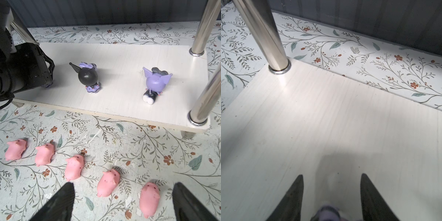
[INFO] the lilac-headed toy near column 155, row 81 left-right offset from the gripper axis: Right: 5.7 cm
[INFO] the black-headed toy near column 88, row 78 left-right offset from the gripper axis: Left: 6.2 cm
[INFO] forward fingertip travel left to the black-headed toy near column 88, row 78: 18.3 cm
[INFO] forward reach from the jaw tips to the lilac-headed toy near column 155, row 81: 16.5 cm
